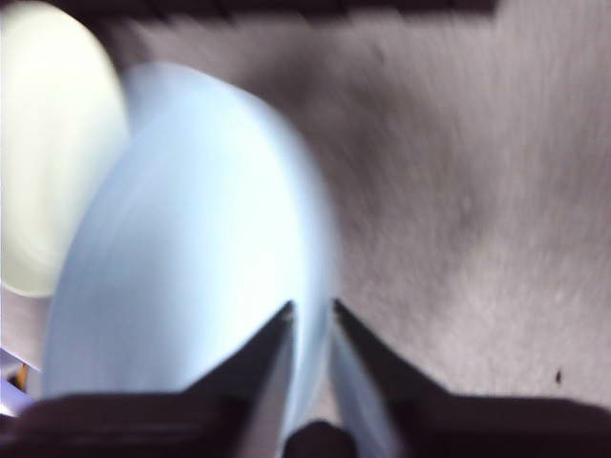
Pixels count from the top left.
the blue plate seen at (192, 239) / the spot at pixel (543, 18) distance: 183 mm
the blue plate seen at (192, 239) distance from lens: 207 mm
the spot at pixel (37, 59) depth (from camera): 333 mm
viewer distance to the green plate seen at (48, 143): 335 mm
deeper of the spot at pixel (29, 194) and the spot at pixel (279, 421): the spot at pixel (29, 194)
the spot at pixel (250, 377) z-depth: 85 mm
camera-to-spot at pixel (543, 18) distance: 181 mm
